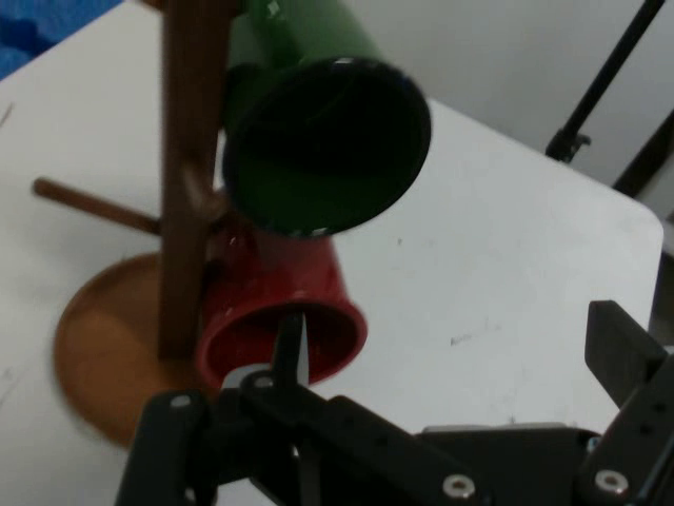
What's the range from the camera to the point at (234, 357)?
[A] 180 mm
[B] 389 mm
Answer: B
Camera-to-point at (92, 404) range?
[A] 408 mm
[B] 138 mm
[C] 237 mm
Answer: A
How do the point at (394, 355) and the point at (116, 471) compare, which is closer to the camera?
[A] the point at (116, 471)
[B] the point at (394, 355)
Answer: A
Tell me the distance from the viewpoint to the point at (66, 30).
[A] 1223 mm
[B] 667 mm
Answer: B
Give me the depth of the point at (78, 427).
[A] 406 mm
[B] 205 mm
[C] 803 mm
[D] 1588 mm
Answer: A
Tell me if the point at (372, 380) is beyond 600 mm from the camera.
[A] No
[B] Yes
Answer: A
